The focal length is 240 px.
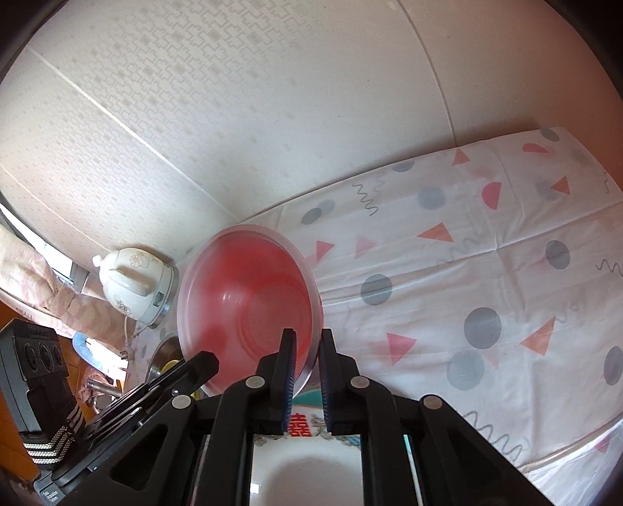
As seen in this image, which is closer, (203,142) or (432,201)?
(432,201)

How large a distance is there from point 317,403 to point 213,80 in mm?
370

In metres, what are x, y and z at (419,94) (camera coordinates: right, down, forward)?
(0.143, -0.225, 0.216)

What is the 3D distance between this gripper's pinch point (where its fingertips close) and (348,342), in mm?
85

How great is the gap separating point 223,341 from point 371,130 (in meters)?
0.302

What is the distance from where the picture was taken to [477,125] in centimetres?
23.0

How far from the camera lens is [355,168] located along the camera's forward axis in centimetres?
32.8

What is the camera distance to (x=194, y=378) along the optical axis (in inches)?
5.10

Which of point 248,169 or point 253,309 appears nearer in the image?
point 253,309

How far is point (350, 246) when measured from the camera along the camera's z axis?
9.95 inches

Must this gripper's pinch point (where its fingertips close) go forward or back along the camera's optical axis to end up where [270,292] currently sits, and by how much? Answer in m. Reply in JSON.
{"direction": "forward", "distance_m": 0.056}

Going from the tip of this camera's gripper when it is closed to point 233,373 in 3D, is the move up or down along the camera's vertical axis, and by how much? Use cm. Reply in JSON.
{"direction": "down", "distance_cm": 3.8}

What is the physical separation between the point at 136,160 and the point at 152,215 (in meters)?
0.134

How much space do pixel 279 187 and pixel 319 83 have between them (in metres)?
0.178

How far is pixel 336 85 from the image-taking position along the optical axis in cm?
22.1

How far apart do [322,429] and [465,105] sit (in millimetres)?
396

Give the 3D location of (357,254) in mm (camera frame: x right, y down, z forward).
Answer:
(52, -17, 242)

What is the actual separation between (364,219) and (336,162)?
0.392 feet

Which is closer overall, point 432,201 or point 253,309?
point 253,309

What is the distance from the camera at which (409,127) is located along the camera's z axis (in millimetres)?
262

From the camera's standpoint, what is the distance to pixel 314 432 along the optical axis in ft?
0.449

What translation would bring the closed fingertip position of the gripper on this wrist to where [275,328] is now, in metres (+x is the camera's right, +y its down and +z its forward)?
(-0.025, 0.007, 0.049)

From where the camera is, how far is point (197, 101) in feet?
0.753

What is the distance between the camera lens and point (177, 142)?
0.279m

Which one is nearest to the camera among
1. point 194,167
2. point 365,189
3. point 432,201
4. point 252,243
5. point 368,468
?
point 368,468

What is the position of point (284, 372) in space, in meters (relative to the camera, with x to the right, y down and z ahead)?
(-0.009, 0.038, 0.085)

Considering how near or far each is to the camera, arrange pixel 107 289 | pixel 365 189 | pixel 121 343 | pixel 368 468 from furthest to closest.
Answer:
pixel 121 343
pixel 107 289
pixel 365 189
pixel 368 468
